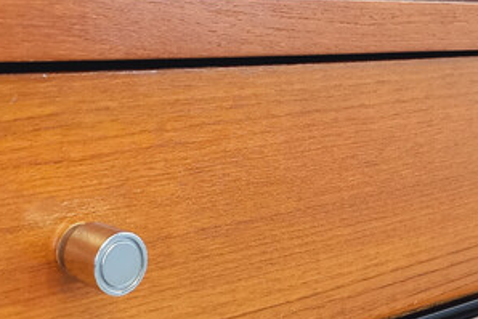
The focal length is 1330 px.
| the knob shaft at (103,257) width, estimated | 0.6 inches. |
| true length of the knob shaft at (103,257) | 0.9 inches. |
